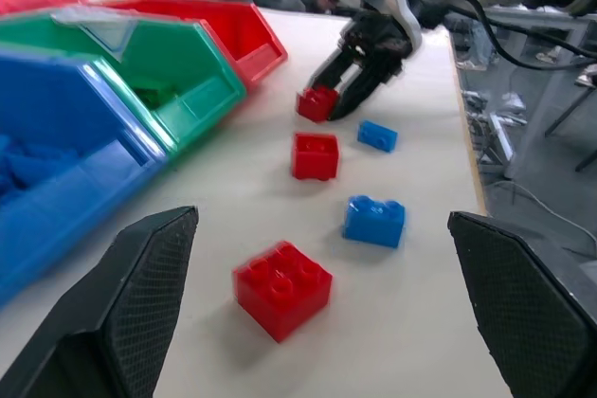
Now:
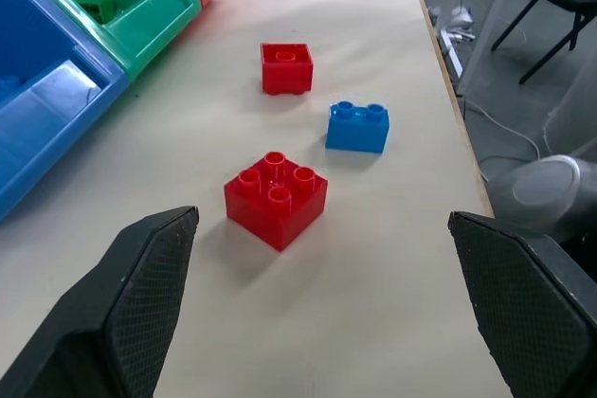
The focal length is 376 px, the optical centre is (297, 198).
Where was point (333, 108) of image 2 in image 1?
[350, 200]
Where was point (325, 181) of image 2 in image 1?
[330, 276]
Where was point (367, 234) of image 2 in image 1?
[369, 334]
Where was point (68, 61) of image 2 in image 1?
[116, 141]
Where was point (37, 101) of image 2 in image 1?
[83, 175]
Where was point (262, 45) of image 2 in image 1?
[295, 135]
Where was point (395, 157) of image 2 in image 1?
[411, 254]
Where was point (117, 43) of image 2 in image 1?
[163, 126]
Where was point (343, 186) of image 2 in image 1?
[353, 279]
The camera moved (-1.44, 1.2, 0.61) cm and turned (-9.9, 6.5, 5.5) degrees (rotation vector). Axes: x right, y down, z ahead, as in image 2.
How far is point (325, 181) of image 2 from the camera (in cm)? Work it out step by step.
Same point in image 1: (330, 276)
Lens distortion: small
Corrected for the turn = (330, 276) rotated by (9.9, -6.5, -5.5) degrees = (291, 208)
Shift in x = 291 - 325 = -34 px
Pixels from centre = 291 - 297 = -6 px
Depth = (focal length * move right - pixels from centre * move ahead) / shift = (376 * (-1.44) - (-6) * 0.61) / (-34) = (-541.44 - (-3.66)) / (-34) = -537.78 / (-34) = 15.8 cm
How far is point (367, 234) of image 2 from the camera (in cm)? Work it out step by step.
Same point in image 1: (369, 334)
Lens distortion: small
Corrected for the turn = (369, 334) rotated by (9.9, -6.5, -5.5) degrees = (332, 258)
Shift in x = 332 - 367 = -35 px
Pixels from centre = 332 - 297 = 35 px
Depth = (focal length * move right - pixels from centre * move ahead) / shift = (376 * (-1.44) - 35 * 0.61) / (-35) = (-541.44 - 21.35) / (-35) = -562.79 / (-35) = 16.1 cm
